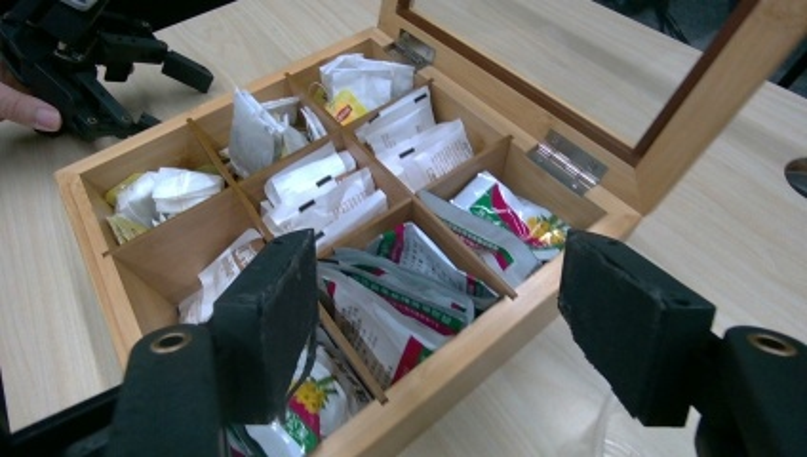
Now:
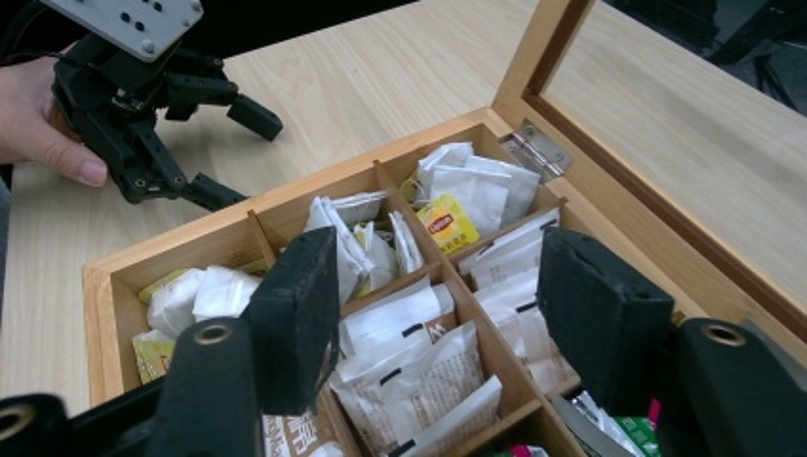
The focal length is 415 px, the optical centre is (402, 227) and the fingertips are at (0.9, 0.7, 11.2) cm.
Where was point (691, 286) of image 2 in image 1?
[518, 118]
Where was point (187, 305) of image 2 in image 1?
[147, 198]
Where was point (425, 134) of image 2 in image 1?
[325, 50]
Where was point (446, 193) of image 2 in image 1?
[344, 89]
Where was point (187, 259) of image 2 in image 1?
[142, 163]
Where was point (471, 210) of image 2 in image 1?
[366, 101]
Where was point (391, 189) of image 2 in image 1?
[302, 94]
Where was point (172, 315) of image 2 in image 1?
[136, 207]
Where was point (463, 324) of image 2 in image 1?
[361, 169]
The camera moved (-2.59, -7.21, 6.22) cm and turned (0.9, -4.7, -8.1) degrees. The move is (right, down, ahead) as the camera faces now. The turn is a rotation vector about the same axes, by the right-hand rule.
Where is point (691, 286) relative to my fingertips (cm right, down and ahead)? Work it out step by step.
In image 1: (518, 118)
Lens distortion: small
Corrected for the turn = (518, 118) rotated by (-0.9, 4.7, 8.1) degrees = (569, 142)
Shift in y = 142 - 286 = -144 px
Pixels from centre = 142 - 227 = -85 px
Depth = (focal length * move down - pixels from centre * move ahead) / shift = (415 * (-7.21) - (-85) * 6.22) / (-144) = (-2992.15 - (-528.7)) / (-144) = -2463.45 / (-144) = 17.1 cm
Right of the camera = (x - centre x) * depth / focal length = (691 - 402) * 17.1 / 415 = 11.9 cm
Down from the camera = (y - centre y) * depth / focal length = (286 - 227) * 17.1 / 415 = 2.4 cm
Offset = (right, down, depth) - fingertips = (11.9, 2.4, 17.1) - (0.9, 0.7, 11.2) = (11.0, 1.7, 5.9) cm
If I closed now, would that point be between the fingertips? no
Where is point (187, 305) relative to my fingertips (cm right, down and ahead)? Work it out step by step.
In image 1: (147, 198)
Lens distortion: small
Corrected for the turn = (147, 198) rotated by (-0.9, 4.7, 8.1) degrees = (198, 174)
Shift in y = 174 - 305 = -131 px
Pixels from centre = 174 - 227 = -53 px
Depth = (focal length * move down - pixels from centre * move ahead) / shift = (415 * (-7.21) - (-53) * 6.22) / (-131) = (-2992.15 - (-329.66)) / (-131) = -2662.49 / (-131) = 20.3 cm
Right of the camera = (x - centre x) * depth / focal length = (187 - 402) * 20.3 / 415 = -10.5 cm
Down from the camera = (y - centre y) * depth / focal length = (305 - 227) * 20.3 / 415 = 3.8 cm
Offset = (right, down, depth) - fingertips = (-10.5, 3.8, 20.3) - (0.9, 0.7, 11.2) = (-11.4, 3.1, 9.1) cm
If I closed now, would that point be between the fingertips? no
